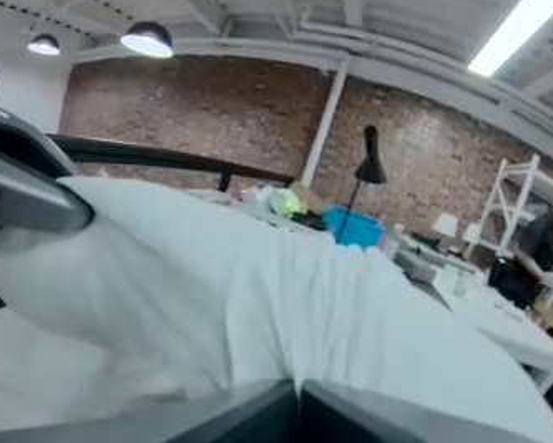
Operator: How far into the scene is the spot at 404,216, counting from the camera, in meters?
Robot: about 2.717 m
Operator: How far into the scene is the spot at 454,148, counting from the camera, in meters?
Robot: about 2.475 m
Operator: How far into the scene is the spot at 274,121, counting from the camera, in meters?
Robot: about 3.148 m
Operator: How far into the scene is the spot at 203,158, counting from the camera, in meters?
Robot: about 1.326 m
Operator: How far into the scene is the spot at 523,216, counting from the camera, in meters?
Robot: about 1.820 m
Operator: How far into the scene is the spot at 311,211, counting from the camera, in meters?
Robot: about 1.287 m
